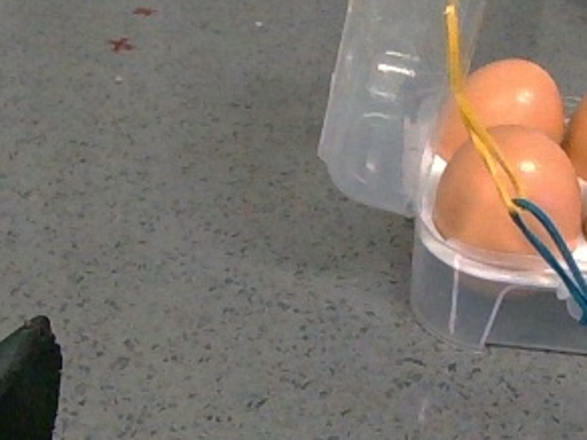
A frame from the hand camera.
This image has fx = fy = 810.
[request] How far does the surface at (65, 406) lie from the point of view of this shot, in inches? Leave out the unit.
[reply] 8.5
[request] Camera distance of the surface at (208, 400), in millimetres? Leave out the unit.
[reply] 218
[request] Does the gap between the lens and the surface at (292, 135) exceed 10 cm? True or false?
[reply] True.
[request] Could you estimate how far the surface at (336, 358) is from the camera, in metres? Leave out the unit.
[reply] 0.231
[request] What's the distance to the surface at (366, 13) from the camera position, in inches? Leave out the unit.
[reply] 8.2
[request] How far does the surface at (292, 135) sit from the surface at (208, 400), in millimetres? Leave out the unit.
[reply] 145
